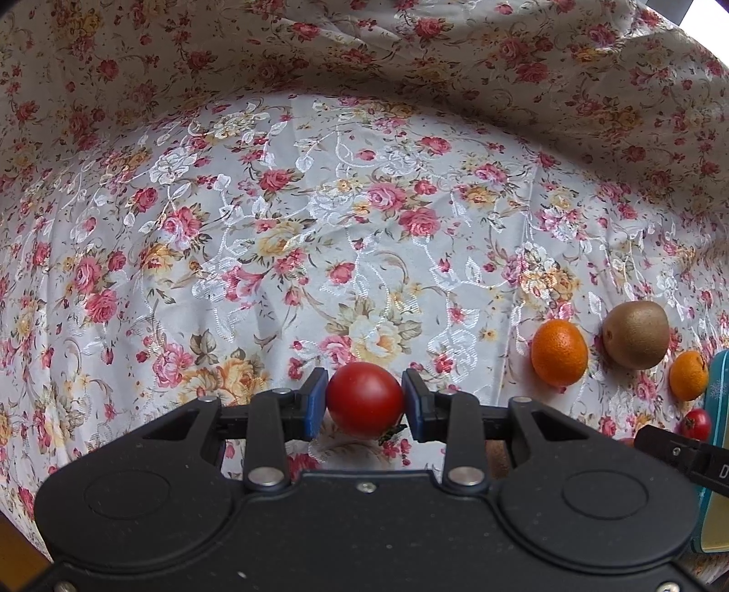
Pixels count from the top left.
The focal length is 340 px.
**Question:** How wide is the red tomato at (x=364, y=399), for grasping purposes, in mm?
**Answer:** 31 mm

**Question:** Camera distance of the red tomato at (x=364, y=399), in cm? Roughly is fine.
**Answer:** 13 cm

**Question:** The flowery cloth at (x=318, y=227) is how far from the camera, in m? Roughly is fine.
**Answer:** 0.21 m

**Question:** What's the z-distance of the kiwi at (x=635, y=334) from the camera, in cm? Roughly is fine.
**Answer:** 17 cm

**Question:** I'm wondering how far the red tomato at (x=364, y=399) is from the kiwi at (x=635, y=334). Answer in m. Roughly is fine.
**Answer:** 0.19 m

